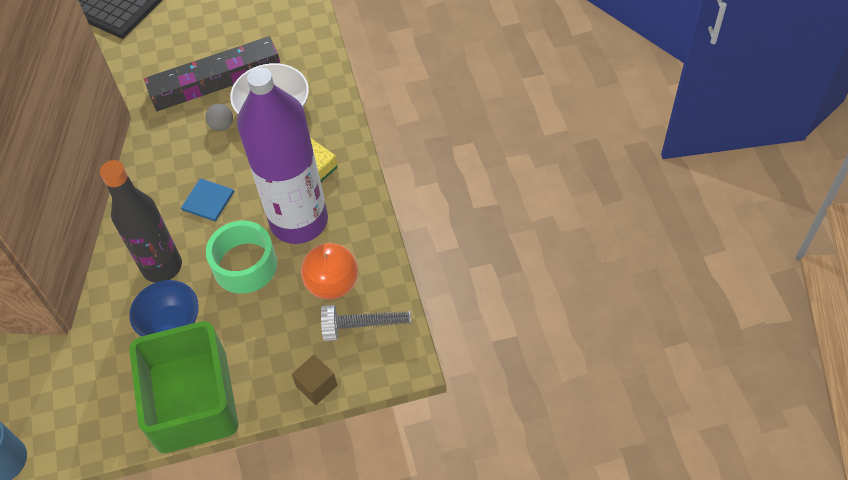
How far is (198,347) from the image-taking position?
4.400 feet

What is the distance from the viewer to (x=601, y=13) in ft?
8.440

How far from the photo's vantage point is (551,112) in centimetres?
240.2

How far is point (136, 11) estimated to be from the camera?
5.589 ft

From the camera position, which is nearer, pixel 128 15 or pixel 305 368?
pixel 305 368

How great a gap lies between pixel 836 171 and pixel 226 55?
143.2cm

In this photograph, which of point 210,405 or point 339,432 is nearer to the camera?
point 210,405

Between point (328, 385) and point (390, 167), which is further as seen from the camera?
point (390, 167)

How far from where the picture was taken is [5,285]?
4.175 feet

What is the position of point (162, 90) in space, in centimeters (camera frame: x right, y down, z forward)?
(-41.5, -23.7, 157.6)

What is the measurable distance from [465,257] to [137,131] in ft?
2.781

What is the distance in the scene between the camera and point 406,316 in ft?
4.402

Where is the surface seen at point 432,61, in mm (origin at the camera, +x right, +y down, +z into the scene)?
(22, -451, 2510)

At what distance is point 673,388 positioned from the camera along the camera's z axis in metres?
2.000

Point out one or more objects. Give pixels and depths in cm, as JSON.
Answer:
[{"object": "bin", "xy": [182, 387], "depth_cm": 133.0}, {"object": "tile", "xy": [207, 199], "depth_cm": 149.2}]

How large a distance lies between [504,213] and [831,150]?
77.8 cm

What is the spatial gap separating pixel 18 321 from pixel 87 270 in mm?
126

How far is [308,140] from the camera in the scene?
130.7 centimetres
